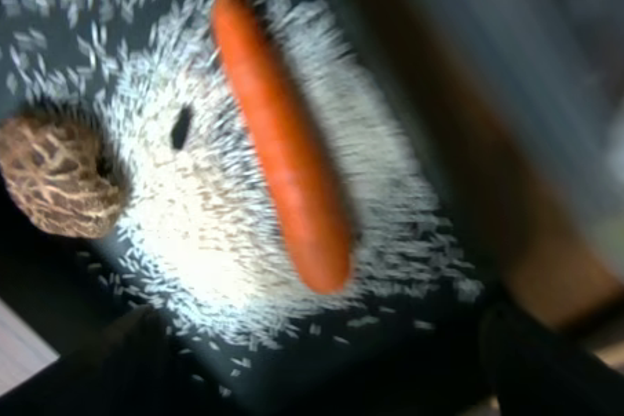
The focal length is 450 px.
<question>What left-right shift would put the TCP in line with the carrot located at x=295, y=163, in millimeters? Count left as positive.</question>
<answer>+12</answer>
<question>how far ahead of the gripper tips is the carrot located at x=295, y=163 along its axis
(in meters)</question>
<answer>0.107</answer>
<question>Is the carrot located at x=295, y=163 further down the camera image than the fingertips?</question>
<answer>no</answer>
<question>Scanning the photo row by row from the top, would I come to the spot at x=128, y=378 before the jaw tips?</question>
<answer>no</answer>
